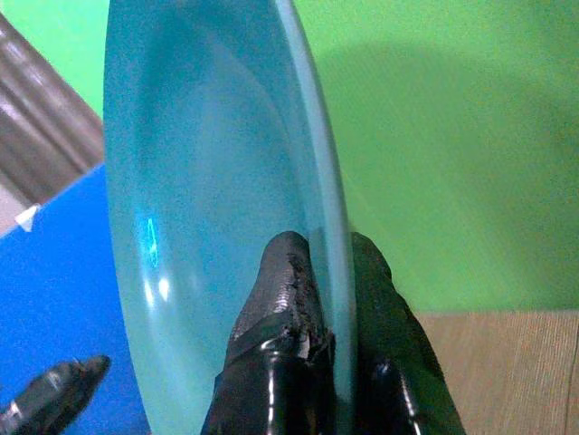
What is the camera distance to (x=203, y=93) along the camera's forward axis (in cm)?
14.0

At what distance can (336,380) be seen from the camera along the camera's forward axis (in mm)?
61

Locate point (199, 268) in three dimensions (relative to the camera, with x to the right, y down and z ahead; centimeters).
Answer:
(-4.5, 2.8, 18.1)

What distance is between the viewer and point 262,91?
0.349 ft

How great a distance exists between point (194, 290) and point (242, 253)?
63 millimetres

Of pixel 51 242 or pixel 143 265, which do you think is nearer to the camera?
pixel 143 265

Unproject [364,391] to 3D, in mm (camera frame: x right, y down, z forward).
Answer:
(12, 29, 60)

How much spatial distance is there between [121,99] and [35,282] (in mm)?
368

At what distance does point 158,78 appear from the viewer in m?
0.16

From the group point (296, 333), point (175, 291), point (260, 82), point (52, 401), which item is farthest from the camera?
point (52, 401)

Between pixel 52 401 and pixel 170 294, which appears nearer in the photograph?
pixel 170 294

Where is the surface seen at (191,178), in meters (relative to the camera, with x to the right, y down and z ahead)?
(-0.046, -0.016, 0.170)

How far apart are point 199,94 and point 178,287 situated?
106mm

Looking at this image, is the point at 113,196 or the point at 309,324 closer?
the point at 309,324

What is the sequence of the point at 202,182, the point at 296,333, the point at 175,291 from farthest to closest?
the point at 175,291, the point at 202,182, the point at 296,333

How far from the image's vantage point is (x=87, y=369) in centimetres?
26.1

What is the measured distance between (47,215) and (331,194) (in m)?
0.50

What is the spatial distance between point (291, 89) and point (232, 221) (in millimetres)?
86

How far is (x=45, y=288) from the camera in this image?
0.44 metres

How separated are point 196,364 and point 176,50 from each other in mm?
144

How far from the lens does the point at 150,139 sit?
7.40 inches

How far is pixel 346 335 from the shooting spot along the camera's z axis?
0.06 m

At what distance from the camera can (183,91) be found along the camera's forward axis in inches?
6.02
